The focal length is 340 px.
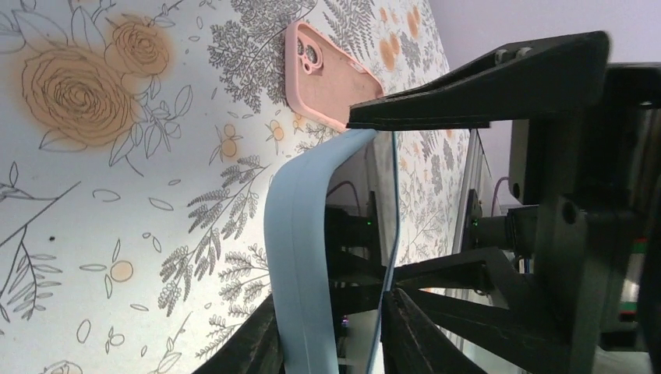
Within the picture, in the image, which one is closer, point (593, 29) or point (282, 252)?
point (282, 252)

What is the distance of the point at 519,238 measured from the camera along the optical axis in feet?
1.83

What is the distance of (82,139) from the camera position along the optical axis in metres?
0.14

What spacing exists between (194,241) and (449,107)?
0.14 meters

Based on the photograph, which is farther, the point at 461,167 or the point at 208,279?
the point at 461,167

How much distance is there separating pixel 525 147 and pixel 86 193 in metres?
0.19

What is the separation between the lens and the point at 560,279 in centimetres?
12.8

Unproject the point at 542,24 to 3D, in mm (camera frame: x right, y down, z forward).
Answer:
(402, -309, 639)

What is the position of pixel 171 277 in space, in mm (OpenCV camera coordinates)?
(-79, 45, 165)

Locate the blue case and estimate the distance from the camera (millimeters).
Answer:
(300,249), 70 millimeters

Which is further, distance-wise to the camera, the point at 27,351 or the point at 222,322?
the point at 222,322

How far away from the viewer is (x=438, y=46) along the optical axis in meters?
0.65

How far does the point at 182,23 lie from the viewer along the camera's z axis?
18.9cm

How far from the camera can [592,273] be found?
11.2cm

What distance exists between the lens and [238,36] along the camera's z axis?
0.733 ft

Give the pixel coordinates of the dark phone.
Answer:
(355, 258)

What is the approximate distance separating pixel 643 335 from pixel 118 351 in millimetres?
202

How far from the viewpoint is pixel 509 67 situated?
0.10m

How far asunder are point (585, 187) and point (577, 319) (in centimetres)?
4.7
